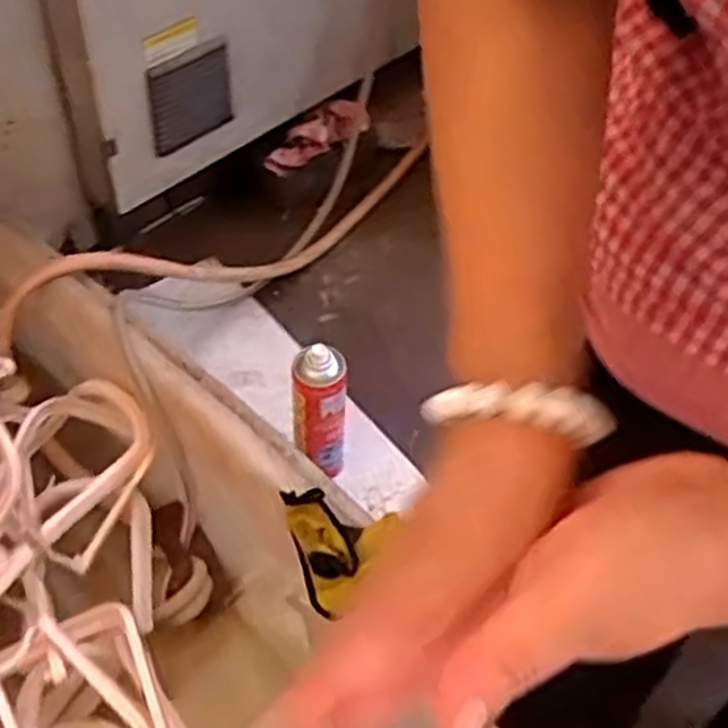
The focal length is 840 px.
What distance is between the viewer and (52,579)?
3.182 ft

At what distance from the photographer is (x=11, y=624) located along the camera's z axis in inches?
34.76

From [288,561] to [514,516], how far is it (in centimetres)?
73.9

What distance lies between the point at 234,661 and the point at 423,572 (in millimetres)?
723

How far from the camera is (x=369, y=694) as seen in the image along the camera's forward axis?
1.029 feet

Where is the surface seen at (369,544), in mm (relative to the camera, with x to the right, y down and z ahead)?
(1, 156, 787)

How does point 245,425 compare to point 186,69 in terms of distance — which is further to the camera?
point 186,69

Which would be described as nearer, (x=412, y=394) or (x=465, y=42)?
(x=465, y=42)

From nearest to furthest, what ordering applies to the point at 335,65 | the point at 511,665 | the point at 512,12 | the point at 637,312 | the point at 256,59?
1. the point at 511,665
2. the point at 512,12
3. the point at 637,312
4. the point at 256,59
5. the point at 335,65

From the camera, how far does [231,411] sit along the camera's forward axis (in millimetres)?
936

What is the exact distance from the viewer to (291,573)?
1.014 metres

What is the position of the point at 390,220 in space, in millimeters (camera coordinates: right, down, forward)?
(45, -255, 1484)

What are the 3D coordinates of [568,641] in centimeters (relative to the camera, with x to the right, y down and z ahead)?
(5.9, 8.2, 28.1)

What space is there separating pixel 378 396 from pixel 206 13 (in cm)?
62.7

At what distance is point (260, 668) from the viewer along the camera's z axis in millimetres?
980

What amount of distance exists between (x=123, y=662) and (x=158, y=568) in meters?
0.133

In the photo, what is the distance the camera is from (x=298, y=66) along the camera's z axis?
139.9 cm

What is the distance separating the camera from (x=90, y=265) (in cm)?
104.8

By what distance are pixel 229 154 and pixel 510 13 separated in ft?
3.610

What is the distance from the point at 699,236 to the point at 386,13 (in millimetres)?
1103

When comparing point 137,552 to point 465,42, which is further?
point 137,552

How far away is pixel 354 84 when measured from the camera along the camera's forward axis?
4.978 ft

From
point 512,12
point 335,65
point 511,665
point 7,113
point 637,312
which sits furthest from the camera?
point 335,65
